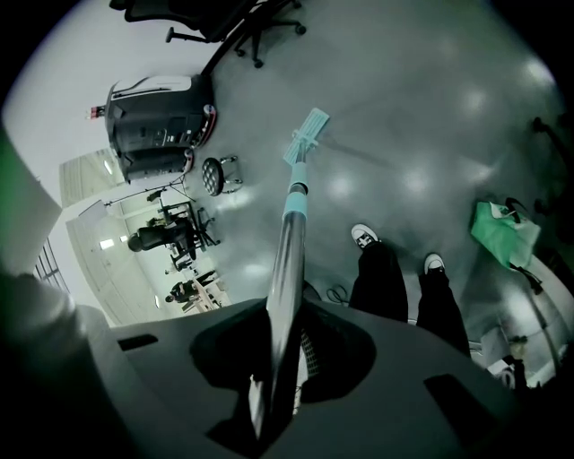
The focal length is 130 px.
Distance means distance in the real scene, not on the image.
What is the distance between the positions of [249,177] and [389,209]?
3.298 feet

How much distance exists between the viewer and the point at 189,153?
1.531m

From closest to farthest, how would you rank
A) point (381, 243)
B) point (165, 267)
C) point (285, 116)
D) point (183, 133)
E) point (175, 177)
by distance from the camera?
point (381, 243) → point (285, 116) → point (183, 133) → point (175, 177) → point (165, 267)

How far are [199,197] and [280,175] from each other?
167.4 cm

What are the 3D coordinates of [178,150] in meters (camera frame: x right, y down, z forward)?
(-1.517, -1.133, 1.434)

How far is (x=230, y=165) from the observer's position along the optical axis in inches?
45.67

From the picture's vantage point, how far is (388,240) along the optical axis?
0.609 metres

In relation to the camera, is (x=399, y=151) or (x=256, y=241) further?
(x=256, y=241)

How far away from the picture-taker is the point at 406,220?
0.524 meters

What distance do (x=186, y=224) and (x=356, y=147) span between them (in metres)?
1.985

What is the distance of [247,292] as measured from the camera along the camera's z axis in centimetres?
200.6

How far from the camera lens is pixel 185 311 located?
5525mm

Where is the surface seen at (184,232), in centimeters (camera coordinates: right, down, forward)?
(-131.3, 2.7, 149.1)

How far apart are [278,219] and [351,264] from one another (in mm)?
604

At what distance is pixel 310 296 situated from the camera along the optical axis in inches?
42.92

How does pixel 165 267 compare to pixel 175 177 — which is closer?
pixel 175 177

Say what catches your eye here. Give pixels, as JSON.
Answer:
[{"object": "handle", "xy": [285, 268]}]

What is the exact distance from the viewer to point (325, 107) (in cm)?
55.1
